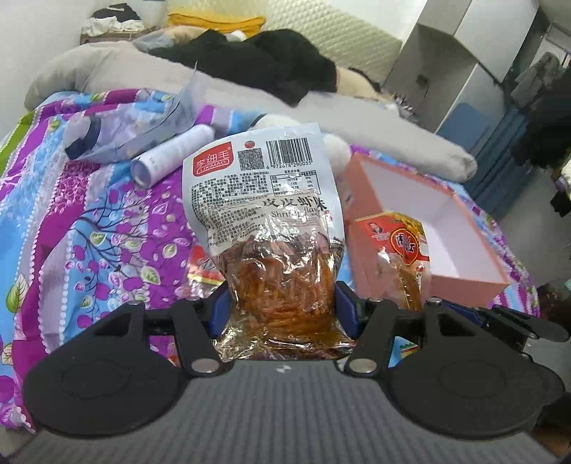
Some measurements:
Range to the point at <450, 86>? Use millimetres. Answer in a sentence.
The distance from the camera to the point at <450, 86> is 1684 mm.
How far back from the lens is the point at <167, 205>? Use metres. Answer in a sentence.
The point at <167, 205> has a depth from the camera of 0.400 m.
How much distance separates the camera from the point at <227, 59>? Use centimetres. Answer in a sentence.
The range from the camera to the point at <227, 59> is 70.3 cm.
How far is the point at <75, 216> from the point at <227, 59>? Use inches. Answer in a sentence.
In the real scene, the point at <75, 216> and the point at <227, 59> are separated by 25.7 in, point to point.
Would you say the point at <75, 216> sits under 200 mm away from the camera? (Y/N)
N
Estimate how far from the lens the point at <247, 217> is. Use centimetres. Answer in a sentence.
The depth of the point at <247, 217> is 16.1 cm.
